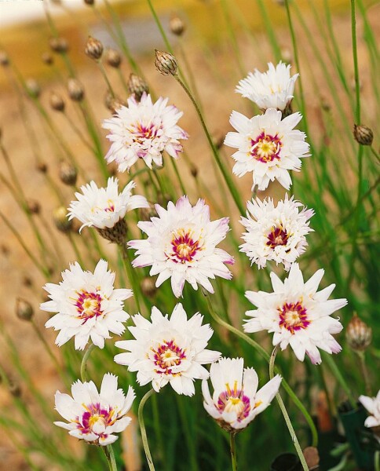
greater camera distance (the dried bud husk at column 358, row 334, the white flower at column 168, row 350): the dried bud husk
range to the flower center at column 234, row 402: 39.9 cm
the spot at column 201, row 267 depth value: 41.3 cm
